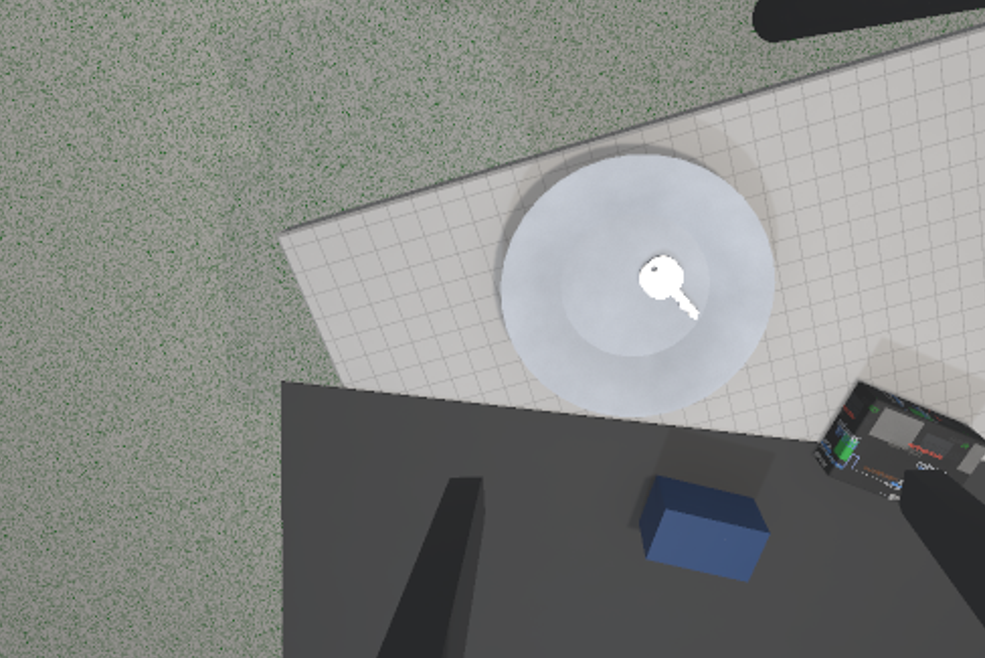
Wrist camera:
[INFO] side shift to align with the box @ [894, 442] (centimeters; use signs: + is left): -18
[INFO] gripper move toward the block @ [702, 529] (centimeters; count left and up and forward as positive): (-7, -20, +25)
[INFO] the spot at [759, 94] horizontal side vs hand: right
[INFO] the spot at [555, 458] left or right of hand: left
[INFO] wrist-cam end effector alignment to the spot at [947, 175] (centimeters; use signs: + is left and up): (-20, +2)
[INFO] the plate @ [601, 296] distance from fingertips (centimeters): 29
